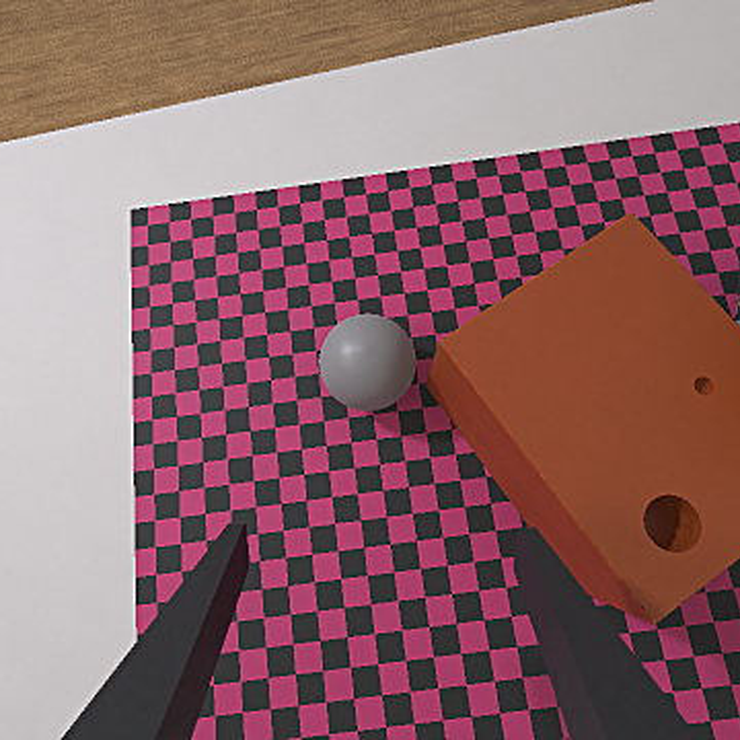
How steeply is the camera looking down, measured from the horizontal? 75°.
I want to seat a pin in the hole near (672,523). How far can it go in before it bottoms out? 15 mm.
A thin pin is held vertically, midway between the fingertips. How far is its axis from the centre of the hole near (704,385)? 109 mm.
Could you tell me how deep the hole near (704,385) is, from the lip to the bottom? 4 mm.
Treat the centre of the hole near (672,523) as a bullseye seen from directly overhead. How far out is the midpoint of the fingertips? 84 mm.
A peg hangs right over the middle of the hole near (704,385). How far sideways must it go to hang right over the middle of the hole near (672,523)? 43 mm.
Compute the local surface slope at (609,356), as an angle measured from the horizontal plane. 0°.
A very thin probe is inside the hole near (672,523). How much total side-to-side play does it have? 16 mm.
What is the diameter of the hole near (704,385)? 6 mm.
